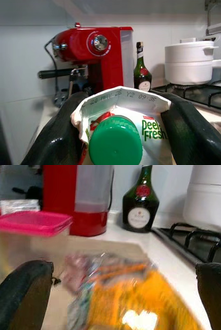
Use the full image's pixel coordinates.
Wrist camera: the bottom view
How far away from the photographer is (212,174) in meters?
0.435

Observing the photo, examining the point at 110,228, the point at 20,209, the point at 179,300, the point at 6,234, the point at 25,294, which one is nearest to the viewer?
the point at 25,294

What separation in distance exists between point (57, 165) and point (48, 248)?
0.268 metres

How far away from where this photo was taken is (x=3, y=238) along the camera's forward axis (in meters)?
0.184

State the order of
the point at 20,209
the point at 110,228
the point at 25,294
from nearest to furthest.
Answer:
the point at 25,294
the point at 20,209
the point at 110,228

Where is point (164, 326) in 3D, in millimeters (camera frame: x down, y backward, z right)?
(47, -126, 33)

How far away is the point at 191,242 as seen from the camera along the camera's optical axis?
46.1 centimetres

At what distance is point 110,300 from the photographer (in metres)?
0.137

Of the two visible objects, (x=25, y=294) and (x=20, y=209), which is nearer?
(x=25, y=294)

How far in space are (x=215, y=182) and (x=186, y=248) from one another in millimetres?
151

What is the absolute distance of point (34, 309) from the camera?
0.251ft

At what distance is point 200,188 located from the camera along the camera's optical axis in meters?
0.463

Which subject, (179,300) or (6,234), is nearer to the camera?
(179,300)

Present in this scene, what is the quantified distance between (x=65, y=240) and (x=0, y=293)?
0.507ft

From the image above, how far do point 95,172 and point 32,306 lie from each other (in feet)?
1.267

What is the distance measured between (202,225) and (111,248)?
0.708 feet

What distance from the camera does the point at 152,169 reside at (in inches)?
24.38

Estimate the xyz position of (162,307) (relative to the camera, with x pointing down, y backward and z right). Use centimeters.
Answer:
(3.9, -13.7, 3.4)

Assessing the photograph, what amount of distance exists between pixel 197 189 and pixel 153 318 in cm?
41.7

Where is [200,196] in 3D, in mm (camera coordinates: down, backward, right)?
(-112, -461, 197)

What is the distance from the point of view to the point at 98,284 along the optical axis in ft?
0.501

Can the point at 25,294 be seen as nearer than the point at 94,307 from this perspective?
Yes

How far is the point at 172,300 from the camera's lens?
5.71 inches
